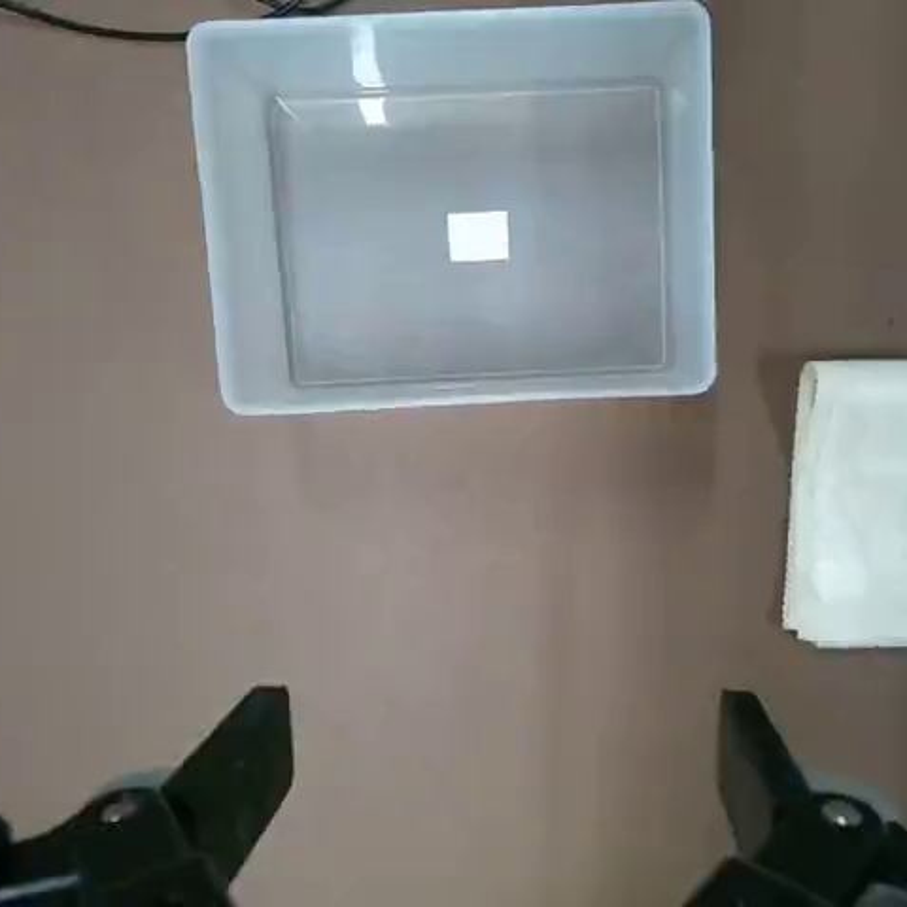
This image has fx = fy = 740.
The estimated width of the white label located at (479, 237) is 0.047 metres.
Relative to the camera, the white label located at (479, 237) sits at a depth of 0.565 metres.
